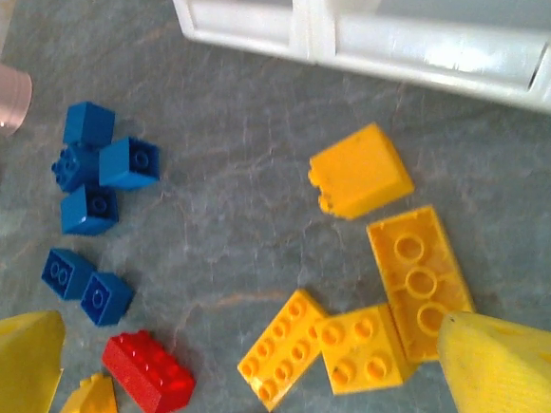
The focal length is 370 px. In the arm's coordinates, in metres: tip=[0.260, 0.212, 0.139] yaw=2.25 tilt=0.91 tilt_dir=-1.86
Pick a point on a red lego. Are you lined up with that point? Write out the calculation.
Red lego: at (147, 372)
Spot straight below the gripper: (368, 310)
Gap right in the picture ≈ -0.152 m
Gap up in the picture ≈ -0.045 m
Picture right, in the arm's axes = (cos(yaw), sin(yaw)) = (cos(2.25), sin(2.25)) = (-0.628, 0.778)
Picture up, in the arm's axes = (-sin(yaw), cos(yaw)) = (-0.778, -0.628)
Move = gap right × picture right + gap up × picture up = -0.152 × (-0.628, 0.778) + (-0.045) × (-0.778, -0.628) = (0.130, -0.090) m
Target = tip + move = (0.260, 0.212) + (0.130, -0.090) = (0.390, 0.122) m
Length of the move = √(0.130² + (-0.090)²) = 0.158 m
Lined up (within 0.02 m)? 0.158 ≥ 0.02, so no
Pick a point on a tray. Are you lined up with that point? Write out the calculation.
Tray: at (370, 41)
Spot straight below the gripper: (368, 310)
Gap right in the picture ≈ 0.013 m
Gap up in the picture ≈ 0.127 m
Picture right, in the arm's axes = (cos(yaw), sin(yaw)) = (cos(2.25), sin(2.25)) = (-0.628, 0.778)
Picture up, in the arm's axes = (-sin(yaw), cos(yaw)) = (-0.778, -0.628)
Move = gap right × picture right + gap up × picture up = 0.013 × (-0.628, 0.778) + 0.127 × (-0.778, -0.628) = (-0.107, -0.070) m
Target = tip + move = (0.260, 0.212) + (-0.107, -0.070) = (0.153, 0.142) m
Length of the move = √((-0.107)² + (-0.070)²) = 0.128 m
Lined up (within 0.02 m)? 0.128 ≥ 0.02, so no
